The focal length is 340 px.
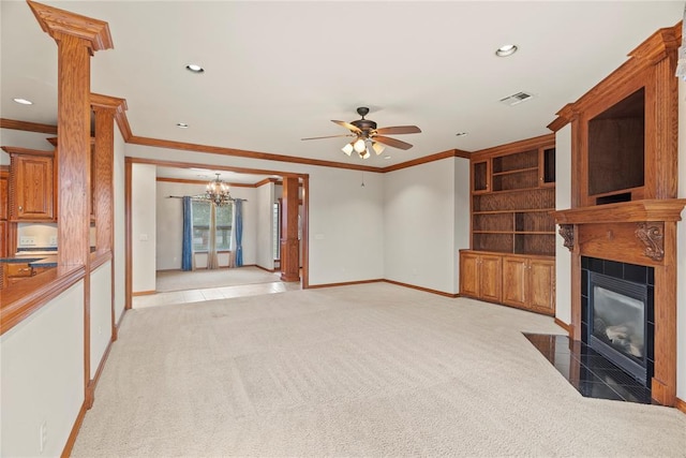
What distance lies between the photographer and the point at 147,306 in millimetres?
5566

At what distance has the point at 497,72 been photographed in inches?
119

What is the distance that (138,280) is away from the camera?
646 centimetres

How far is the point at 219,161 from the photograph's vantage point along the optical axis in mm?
5918

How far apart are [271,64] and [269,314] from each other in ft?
11.3

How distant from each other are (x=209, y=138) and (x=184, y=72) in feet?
7.64

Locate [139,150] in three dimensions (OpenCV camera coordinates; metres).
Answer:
(-3.18, -1.22, 5.30)

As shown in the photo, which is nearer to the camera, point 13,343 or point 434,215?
point 13,343

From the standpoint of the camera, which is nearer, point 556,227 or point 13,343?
point 13,343

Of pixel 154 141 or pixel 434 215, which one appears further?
pixel 434 215

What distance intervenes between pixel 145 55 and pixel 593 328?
507cm

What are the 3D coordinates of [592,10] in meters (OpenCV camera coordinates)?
(1.60, -1.40, 2.18)

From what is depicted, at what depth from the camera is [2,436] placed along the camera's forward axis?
1.21m

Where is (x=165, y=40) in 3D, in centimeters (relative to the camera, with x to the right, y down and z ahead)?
(-131, -139, 251)

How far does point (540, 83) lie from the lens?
3.27 metres

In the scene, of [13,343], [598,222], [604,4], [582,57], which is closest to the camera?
[13,343]

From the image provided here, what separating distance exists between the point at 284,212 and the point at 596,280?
6.48 meters

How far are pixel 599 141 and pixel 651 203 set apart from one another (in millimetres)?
1545

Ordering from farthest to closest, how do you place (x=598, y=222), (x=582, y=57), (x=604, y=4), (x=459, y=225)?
1. (x=459, y=225)
2. (x=598, y=222)
3. (x=582, y=57)
4. (x=604, y=4)

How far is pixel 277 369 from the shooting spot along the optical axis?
311 centimetres

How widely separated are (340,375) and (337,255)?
4.36 metres

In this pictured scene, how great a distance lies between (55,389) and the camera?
1.79 metres

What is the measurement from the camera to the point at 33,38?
2.55 m
